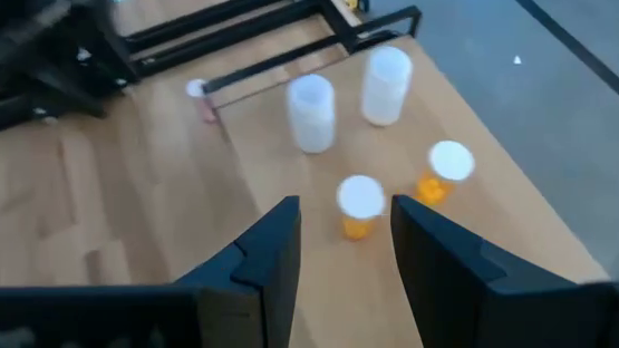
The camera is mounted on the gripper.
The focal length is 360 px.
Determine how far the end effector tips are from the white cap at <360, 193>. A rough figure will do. roughly 0.10 m
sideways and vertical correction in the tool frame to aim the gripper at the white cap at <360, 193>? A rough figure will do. right 0.01 m, down 0.04 m
